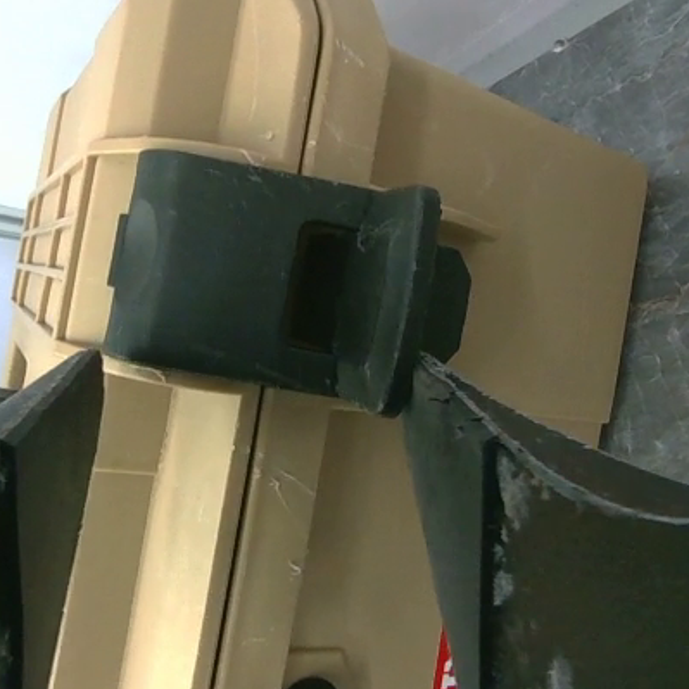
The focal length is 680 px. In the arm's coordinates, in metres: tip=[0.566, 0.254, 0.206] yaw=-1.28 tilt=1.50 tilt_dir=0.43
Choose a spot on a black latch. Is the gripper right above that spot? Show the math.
Black latch: pixel (278, 278)
Spot straight below the gripper: (322, 383)
Offset right in the image ≈ 0.004 m
Offset up in the image ≈ 0.023 m
Image right, in the arm's axes = (cos(yaw), sin(yaw)) = (cos(-1.28), sin(-1.28)) = (0.287, -0.958)
Image up, in the arm's axes = (-sin(yaw), cos(yaw)) = (0.958, 0.287)
Move = offset right · image right + offset up · image up = 0.004 · (0.287, -0.958) + 0.023 · (0.958, 0.287) = (0.023, 0.003) m
Target = tip + move = (0.566, 0.254) + (0.023, 0.003) = (0.589, 0.257) m
Length of the move = √(0.023² + 0.003²) = 0.023 m
Lined up (within 0.02 m)? 0.023 ≥ 0.02, so no
